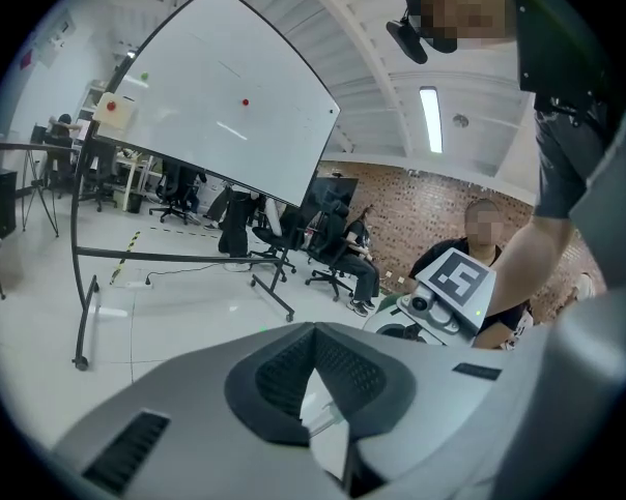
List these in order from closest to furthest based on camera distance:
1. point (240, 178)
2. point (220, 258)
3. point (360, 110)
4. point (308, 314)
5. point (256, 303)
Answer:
point (240, 178) < point (220, 258) < point (256, 303) < point (308, 314) < point (360, 110)

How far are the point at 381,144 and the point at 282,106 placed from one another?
376.3 cm

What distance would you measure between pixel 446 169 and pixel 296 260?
147.63 inches

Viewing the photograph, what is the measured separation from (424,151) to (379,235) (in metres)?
2.280

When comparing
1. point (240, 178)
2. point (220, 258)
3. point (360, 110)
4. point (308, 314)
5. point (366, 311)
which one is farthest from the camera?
point (360, 110)

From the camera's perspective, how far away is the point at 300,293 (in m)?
1.908

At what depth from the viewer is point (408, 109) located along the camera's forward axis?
1859 mm

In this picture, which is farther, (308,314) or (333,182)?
(333,182)

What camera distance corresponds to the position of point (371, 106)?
2.192 metres

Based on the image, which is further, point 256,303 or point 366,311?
point 366,311

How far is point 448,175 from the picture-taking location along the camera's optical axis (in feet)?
8.089

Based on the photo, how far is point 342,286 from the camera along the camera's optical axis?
239.4 centimetres

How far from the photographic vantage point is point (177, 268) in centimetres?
126.7

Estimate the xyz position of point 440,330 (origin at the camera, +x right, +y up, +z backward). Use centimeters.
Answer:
(14.4, -9.4, -13.9)

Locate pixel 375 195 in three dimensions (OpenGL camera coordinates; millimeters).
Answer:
(1501, 1308, -3463)

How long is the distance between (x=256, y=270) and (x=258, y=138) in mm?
1583

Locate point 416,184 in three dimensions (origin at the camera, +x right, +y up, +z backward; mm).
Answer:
(2262, 1412, -2893)

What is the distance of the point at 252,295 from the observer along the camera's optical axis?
1.453 m

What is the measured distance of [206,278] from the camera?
135.4 centimetres

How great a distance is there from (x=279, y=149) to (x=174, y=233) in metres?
2.077

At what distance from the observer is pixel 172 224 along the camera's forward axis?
205.9cm

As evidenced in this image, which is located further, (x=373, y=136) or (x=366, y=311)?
(x=373, y=136)

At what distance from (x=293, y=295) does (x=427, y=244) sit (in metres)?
2.757
